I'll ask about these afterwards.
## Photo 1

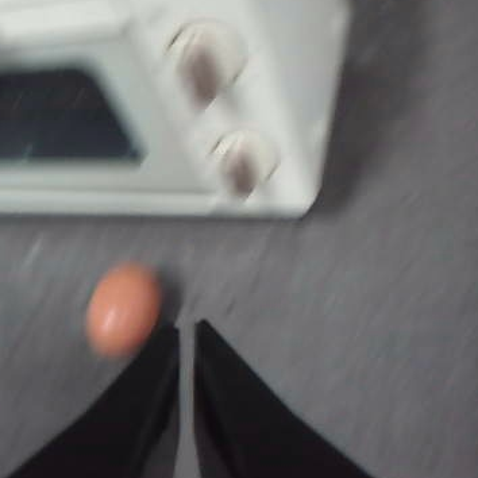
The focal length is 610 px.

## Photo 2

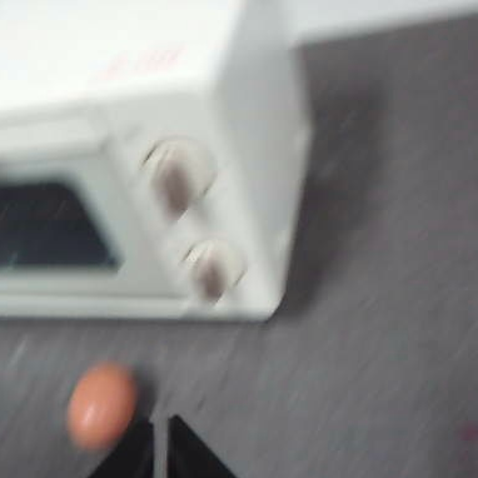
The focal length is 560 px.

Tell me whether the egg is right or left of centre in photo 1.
left
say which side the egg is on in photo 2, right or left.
left
